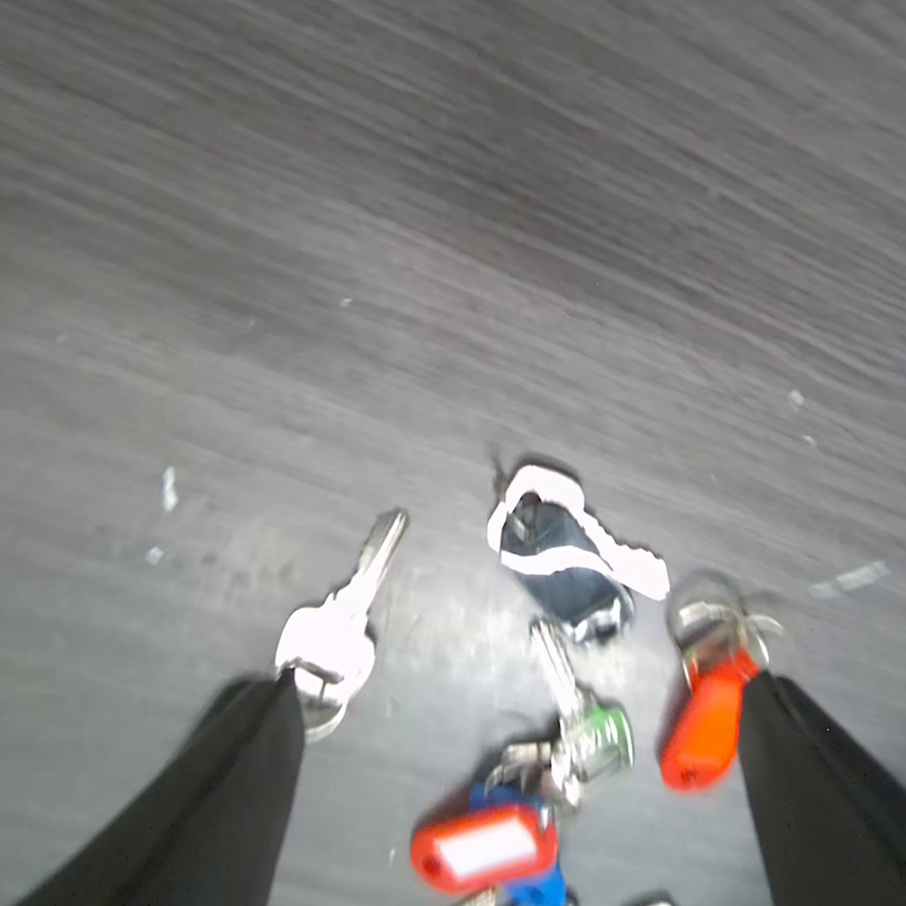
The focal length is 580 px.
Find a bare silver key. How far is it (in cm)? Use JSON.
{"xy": [339, 615], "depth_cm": 15.2}
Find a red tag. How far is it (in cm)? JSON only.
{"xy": [706, 733], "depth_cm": 16.6}
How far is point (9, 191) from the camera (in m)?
0.123
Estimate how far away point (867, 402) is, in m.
0.152
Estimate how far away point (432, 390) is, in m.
0.142
